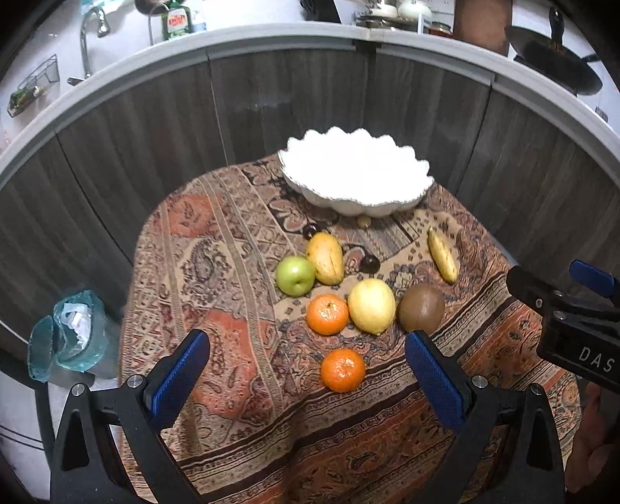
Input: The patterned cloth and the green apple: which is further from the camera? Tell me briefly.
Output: The green apple, by depth.
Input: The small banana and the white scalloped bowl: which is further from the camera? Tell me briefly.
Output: The white scalloped bowl, by depth.
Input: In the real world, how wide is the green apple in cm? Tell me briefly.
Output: Something like 4.7 centimetres.
